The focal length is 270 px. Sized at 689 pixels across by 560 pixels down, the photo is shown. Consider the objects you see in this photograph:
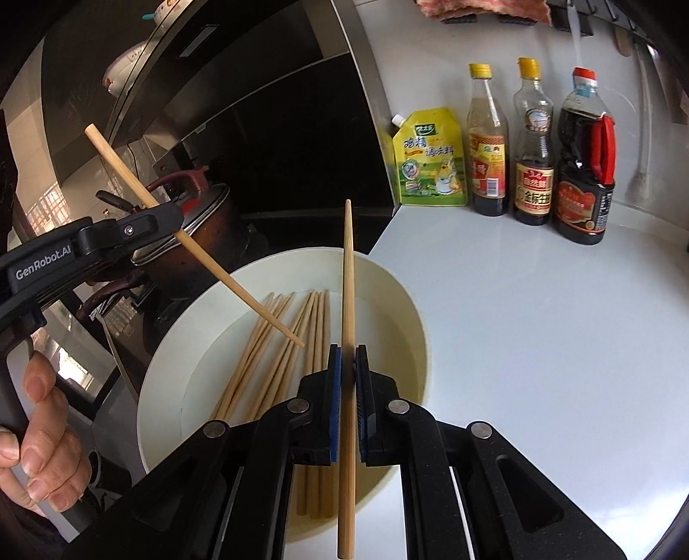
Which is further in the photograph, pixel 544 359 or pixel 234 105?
pixel 234 105

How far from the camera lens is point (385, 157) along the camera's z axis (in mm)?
396

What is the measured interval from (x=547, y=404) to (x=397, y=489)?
150mm

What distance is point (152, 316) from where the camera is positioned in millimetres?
488

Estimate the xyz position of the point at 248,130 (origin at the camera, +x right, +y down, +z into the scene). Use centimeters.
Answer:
(-20.8, -34.8, 45.8)

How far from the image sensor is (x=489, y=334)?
24.2 cm

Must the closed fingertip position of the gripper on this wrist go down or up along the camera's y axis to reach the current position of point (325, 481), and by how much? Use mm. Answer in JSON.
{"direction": "down", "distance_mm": 106}

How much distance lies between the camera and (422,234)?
392mm

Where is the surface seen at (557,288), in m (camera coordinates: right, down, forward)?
(0.256, -0.007, 0.247)

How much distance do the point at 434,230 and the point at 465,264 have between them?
0.307 ft

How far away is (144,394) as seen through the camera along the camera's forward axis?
207 mm

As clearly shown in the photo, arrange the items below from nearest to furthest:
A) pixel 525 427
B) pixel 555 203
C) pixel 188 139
pixel 525 427, pixel 555 203, pixel 188 139

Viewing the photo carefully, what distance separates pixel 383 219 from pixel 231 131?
40.2 cm

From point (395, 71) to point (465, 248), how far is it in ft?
1.074

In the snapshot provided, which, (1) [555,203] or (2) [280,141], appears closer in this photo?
(1) [555,203]

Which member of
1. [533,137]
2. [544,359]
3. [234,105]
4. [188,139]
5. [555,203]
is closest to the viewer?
[544,359]

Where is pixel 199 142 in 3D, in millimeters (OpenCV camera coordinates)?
(-393, -405, 542)

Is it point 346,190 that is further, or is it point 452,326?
point 346,190

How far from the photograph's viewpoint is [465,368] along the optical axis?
226mm

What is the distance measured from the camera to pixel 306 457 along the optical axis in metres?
0.065

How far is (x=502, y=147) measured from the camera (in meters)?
0.289

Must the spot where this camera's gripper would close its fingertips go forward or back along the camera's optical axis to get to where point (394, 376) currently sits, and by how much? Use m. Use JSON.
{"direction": "forward", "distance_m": 0.088}

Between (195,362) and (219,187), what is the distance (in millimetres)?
256

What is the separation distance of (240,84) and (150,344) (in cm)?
54.5

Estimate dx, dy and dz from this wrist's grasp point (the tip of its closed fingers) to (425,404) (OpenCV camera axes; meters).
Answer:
(0.044, 0.027, 0.008)

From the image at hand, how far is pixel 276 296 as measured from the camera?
0.334 meters

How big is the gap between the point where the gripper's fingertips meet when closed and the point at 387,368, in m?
0.106
